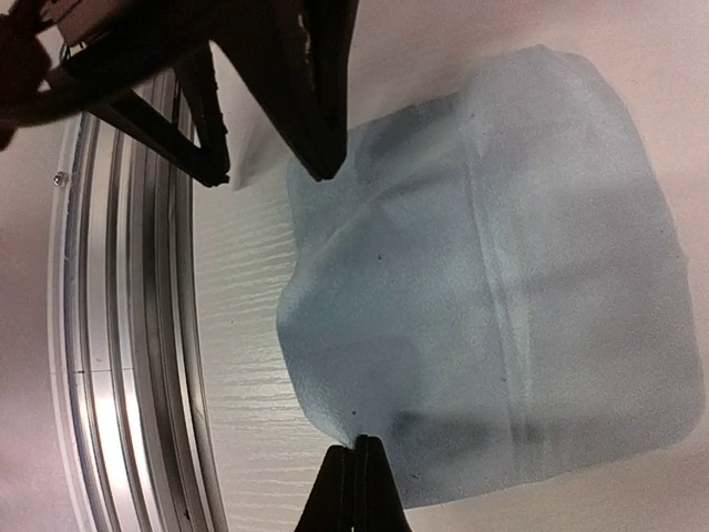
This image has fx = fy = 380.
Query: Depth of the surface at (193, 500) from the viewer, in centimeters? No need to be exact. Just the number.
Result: 14
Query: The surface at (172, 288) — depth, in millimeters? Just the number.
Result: 161
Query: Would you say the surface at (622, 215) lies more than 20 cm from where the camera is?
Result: no
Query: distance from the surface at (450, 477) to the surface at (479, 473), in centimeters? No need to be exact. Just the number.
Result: 1
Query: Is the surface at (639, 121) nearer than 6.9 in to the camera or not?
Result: yes
